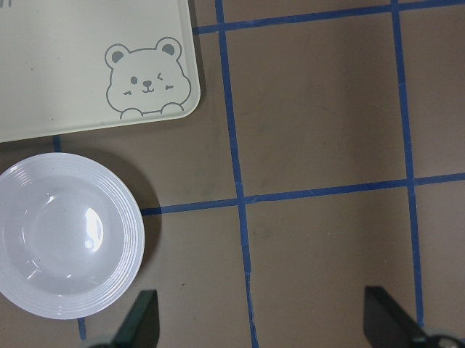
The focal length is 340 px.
- shift to point the fingers at the pale tray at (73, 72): 233 mm left, then 163 mm up
- L/R of the round white plate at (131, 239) w.r.t. gripper: left
- the pale tray distance along gripper axis: 319 mm
- the round white plate observed depth: 451 mm
